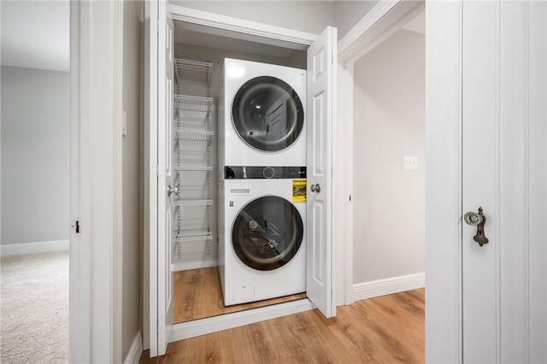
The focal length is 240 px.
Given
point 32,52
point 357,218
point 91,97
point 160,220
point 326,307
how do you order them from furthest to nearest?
1. point 32,52
2. point 357,218
3. point 326,307
4. point 160,220
5. point 91,97

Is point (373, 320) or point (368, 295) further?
point (368, 295)

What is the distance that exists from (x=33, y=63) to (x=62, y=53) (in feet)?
1.81

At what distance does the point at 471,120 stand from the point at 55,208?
4374 mm

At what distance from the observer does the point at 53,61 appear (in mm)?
3002

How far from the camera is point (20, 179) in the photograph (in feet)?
10.0

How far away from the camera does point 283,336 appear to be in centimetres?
153

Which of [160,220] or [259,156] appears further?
[259,156]

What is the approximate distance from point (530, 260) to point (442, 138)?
47 centimetres

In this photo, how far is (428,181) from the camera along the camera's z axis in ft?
3.28

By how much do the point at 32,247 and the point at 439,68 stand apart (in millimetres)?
4513

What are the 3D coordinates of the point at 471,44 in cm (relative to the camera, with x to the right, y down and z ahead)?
(69, -48, 84)

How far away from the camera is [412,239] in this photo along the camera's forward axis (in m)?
2.20

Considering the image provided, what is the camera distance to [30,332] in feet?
5.05

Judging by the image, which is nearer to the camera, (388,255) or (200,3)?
(200,3)

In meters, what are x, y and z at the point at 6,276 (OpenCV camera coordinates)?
(-2.65, 0.94, 2.39)

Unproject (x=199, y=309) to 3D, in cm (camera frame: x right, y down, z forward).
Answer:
(-54, 93, 174)

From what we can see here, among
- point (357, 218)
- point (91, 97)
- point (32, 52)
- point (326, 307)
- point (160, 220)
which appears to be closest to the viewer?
point (91, 97)

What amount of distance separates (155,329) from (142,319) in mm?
306

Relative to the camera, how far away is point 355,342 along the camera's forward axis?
147cm

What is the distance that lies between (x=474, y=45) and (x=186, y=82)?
8.03ft

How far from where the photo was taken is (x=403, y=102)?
2.16 metres

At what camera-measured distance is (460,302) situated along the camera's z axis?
881 millimetres
